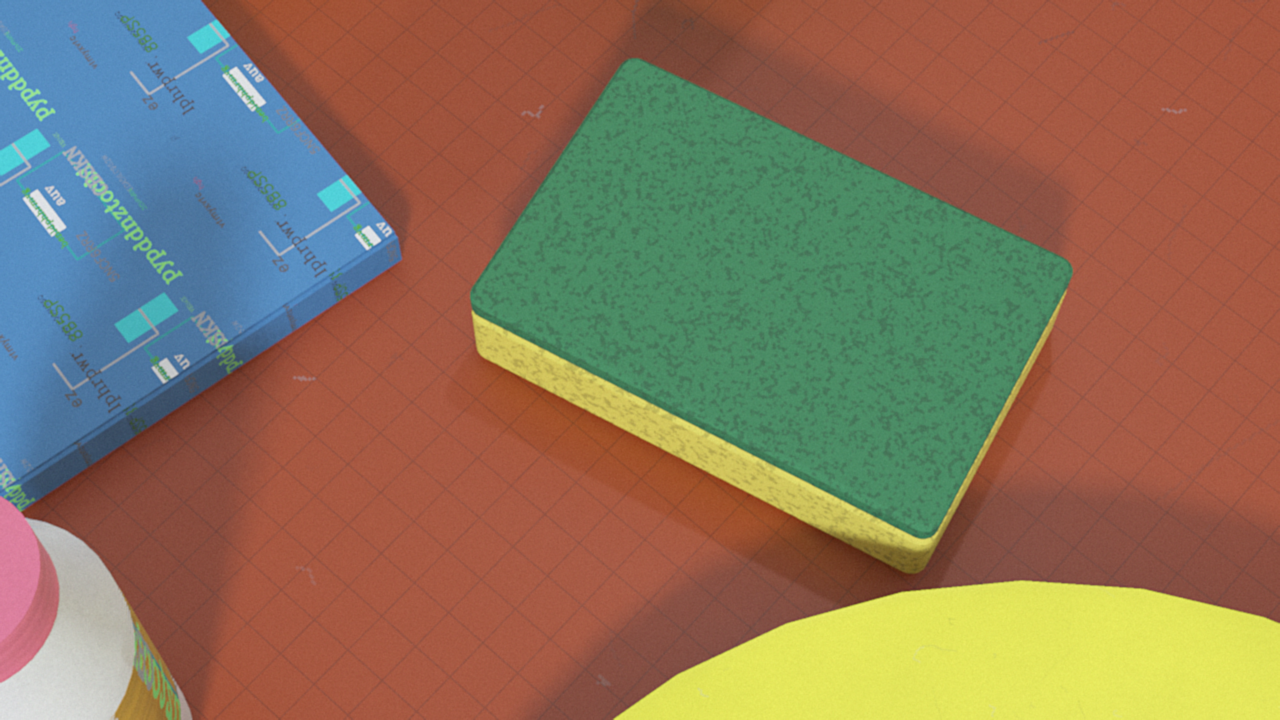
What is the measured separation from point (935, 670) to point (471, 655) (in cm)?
9.1

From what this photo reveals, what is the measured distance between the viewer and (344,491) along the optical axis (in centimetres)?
44.9

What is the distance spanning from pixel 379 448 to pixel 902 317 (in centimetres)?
11.0

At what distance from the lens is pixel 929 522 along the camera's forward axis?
1.374 ft

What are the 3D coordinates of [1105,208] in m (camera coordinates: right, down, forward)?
(0.101, -0.033, 0.479)

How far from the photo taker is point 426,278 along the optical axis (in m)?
0.47

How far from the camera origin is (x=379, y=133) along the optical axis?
1.594 feet

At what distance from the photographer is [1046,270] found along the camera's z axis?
1.452 feet

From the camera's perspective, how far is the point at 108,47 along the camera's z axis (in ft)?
1.58

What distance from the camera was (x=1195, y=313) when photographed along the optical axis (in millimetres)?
468

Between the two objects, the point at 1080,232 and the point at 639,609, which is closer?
the point at 639,609

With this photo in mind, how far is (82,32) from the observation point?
1.589 feet

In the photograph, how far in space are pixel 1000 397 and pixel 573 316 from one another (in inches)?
3.36

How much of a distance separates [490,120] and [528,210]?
47 millimetres

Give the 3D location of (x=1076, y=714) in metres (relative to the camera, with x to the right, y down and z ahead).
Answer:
(0.082, 0.066, 0.413)

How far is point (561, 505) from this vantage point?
44.8cm

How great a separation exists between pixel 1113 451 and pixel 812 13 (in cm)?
12.3

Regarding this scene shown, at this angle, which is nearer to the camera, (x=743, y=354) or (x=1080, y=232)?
(x=743, y=354)

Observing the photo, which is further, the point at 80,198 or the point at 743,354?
the point at 80,198

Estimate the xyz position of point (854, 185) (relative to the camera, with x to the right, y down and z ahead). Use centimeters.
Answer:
(4.4, -3.6, 45.1)

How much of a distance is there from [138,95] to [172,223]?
33 mm
